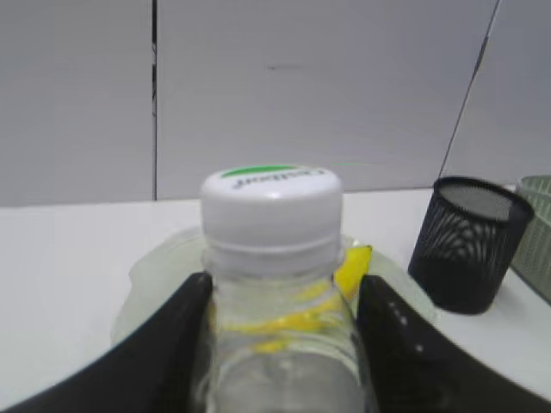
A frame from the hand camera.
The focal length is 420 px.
Is point [524, 397] more distant from the camera than 10 centimetres?
Answer:
Nope.
Tell me the distance from the viewpoint to point [538, 317]. Give it in centimeters. Leave out the unit.
Answer:
37.6
point [523, 322] or point [403, 237] nearer to camera
Answer:
point [523, 322]
